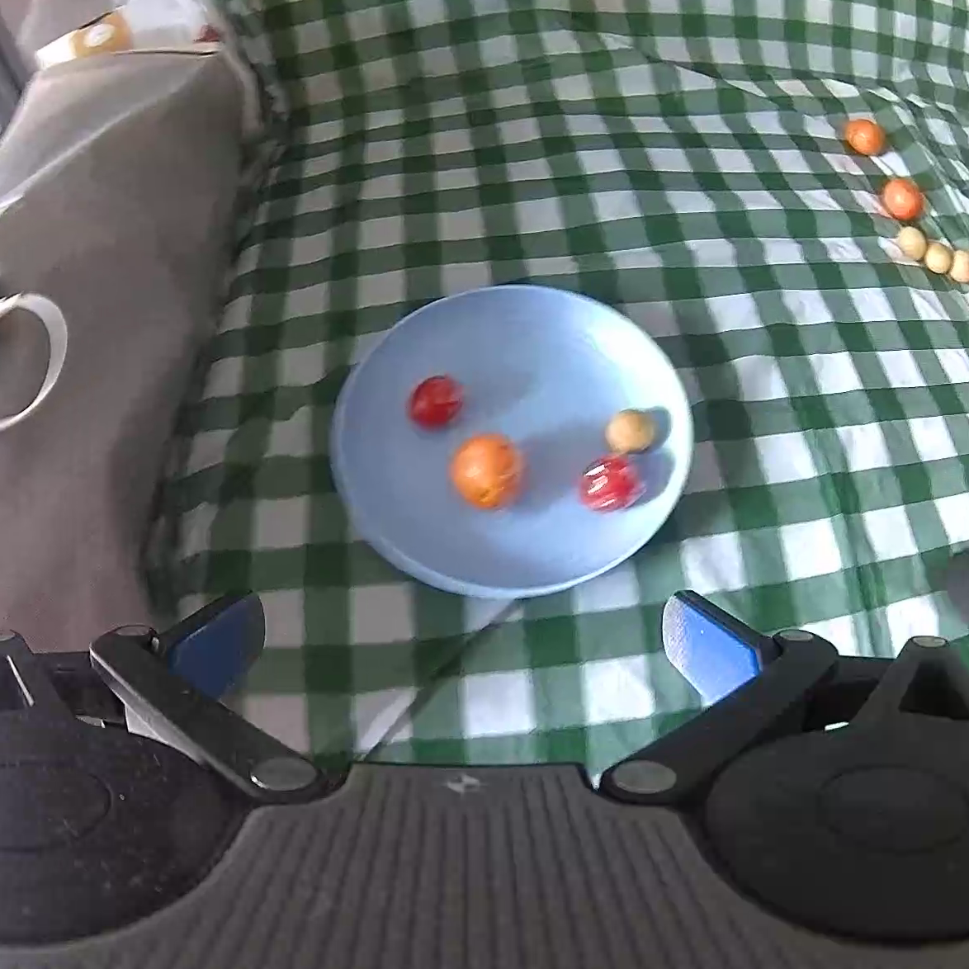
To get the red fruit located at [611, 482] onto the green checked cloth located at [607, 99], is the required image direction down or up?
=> up
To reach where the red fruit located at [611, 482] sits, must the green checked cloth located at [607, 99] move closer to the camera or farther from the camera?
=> closer
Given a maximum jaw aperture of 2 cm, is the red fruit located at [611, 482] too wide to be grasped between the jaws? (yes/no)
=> yes
